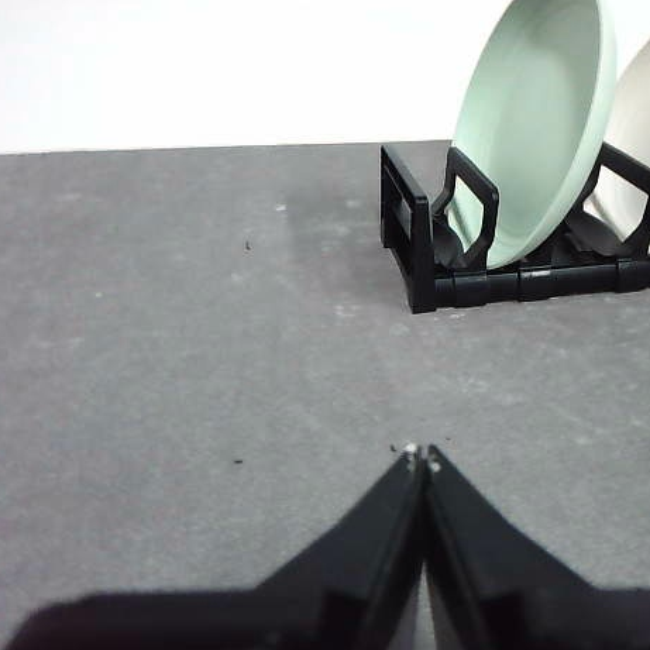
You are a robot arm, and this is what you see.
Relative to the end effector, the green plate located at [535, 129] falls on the right.
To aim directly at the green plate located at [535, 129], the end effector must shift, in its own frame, up.
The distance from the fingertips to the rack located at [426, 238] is 28.0 cm.
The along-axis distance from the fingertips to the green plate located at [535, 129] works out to 36.2 cm.
